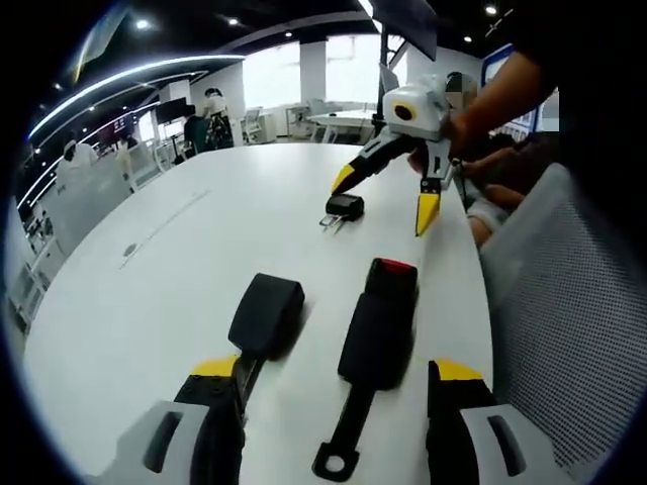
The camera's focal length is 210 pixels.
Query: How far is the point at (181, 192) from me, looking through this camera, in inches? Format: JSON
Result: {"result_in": 18.1}
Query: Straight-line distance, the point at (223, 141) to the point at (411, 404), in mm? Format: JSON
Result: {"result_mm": 3351}
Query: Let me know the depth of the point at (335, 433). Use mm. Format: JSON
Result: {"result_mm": 118}
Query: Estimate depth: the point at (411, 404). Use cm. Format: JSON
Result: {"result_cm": 13.3}
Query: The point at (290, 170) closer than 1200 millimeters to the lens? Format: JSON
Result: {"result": true}
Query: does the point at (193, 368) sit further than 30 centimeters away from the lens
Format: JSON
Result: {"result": false}
